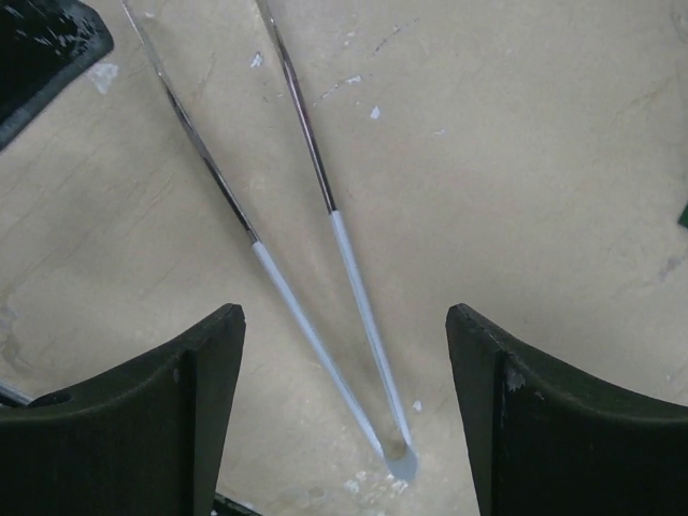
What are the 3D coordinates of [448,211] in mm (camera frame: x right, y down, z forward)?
(58, -26, 258)

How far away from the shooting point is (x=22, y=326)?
0.851 feet

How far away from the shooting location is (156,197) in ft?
0.847

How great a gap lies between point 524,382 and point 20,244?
0.909 feet

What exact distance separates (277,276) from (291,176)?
5.6 centimetres

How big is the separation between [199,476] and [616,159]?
10.34 inches

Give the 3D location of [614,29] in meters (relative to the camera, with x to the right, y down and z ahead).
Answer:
(0.151, -0.128, 0.256)

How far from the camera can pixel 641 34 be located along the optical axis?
10.10 inches

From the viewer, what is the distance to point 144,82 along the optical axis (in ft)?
0.844

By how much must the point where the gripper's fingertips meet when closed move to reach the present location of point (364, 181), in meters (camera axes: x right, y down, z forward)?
(0.011, -0.060, 0.109)

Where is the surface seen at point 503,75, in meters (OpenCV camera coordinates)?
(0.089, -0.101, 0.257)

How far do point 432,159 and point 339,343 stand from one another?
0.376 ft

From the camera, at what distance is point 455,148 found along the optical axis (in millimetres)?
258

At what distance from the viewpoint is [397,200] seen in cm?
25.8

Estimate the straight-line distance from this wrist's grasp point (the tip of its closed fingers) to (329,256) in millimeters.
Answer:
111

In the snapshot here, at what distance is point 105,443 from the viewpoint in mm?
65

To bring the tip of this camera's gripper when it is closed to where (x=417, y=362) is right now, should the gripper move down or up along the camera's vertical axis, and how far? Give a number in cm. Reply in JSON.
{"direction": "down", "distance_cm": 4.1}

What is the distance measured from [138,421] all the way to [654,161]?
11.36 inches

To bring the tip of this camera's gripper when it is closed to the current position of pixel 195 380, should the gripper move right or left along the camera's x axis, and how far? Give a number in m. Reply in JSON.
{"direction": "left", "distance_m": 0.033}

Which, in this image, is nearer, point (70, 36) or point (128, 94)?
point (70, 36)

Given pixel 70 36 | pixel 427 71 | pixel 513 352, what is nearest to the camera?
pixel 513 352

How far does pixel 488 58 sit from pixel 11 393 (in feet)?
1.072

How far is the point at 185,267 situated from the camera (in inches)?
10.19

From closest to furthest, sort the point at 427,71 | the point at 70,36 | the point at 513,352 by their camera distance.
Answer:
the point at 513,352
the point at 70,36
the point at 427,71

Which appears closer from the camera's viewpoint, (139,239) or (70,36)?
(70,36)

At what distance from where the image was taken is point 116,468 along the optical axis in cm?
6.8

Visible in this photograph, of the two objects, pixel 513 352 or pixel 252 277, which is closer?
pixel 513 352
